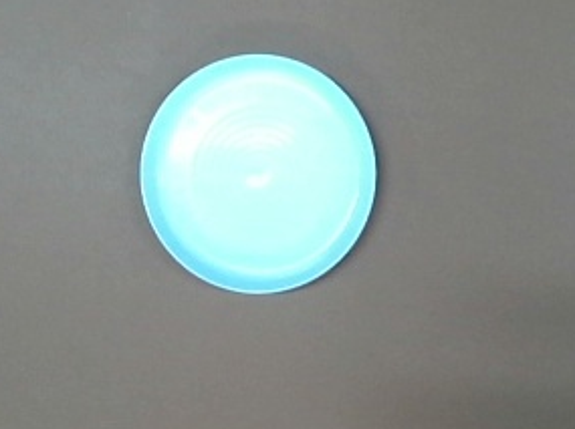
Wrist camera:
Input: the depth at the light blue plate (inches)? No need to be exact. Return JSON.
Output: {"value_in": 24}
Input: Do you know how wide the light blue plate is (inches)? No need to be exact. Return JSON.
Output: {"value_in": 7}
